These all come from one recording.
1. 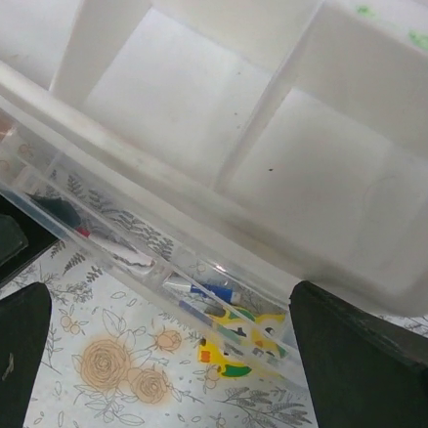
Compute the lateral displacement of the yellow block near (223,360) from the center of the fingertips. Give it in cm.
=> 4.1 cm right
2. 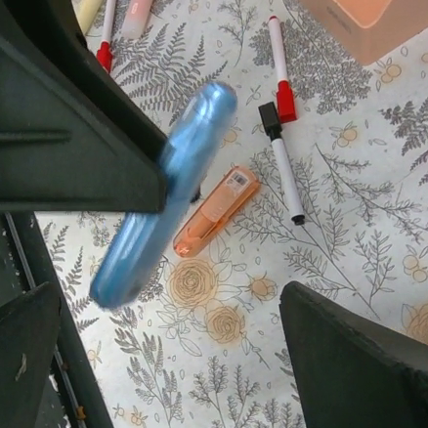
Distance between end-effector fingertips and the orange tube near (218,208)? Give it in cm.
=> about 18.8 cm
